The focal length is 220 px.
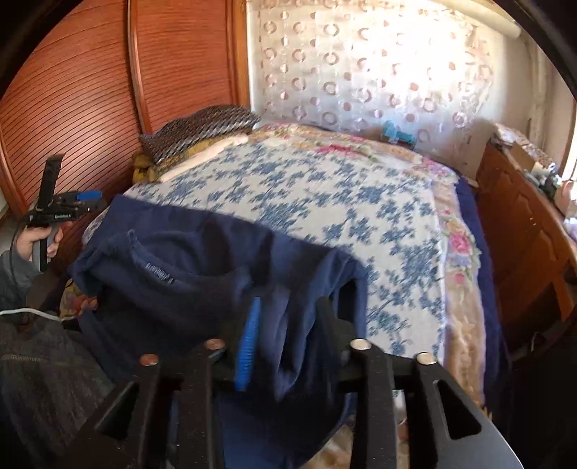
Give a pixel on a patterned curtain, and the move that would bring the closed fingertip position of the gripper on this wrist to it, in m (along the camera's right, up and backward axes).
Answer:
[360,72], offset (0.646, 1.599, -1.326)

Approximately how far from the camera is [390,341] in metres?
0.214

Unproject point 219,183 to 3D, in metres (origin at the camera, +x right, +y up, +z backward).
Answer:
(-0.137, 0.135, -0.430)

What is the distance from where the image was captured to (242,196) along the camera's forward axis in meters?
0.393

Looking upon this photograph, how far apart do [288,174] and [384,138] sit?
1.712 metres

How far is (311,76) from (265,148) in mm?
1798

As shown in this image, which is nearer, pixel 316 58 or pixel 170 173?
pixel 170 173

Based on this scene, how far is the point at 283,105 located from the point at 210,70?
1.235m

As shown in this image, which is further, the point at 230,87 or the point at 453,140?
the point at 453,140

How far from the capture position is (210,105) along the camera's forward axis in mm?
1070

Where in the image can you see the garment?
(173, 267)

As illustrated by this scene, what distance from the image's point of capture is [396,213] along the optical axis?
0.357m

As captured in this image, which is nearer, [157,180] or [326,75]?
[157,180]

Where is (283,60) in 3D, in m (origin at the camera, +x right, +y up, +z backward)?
(-0.038, 1.848, -1.631)

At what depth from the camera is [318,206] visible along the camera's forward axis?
367 mm

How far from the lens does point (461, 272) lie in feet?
1.874

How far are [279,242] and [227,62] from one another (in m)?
1.393

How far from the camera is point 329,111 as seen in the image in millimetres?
1853

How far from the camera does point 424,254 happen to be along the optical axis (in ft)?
0.961
